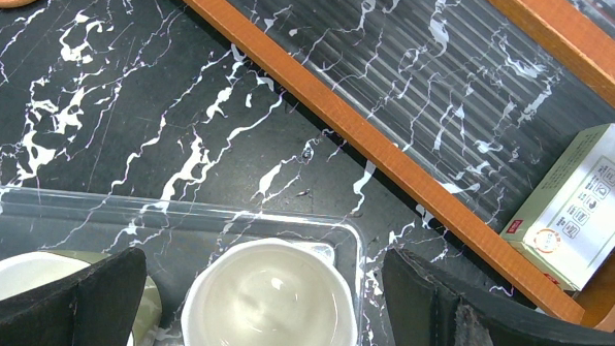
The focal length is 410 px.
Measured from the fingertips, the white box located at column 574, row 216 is 24.9 cm away.
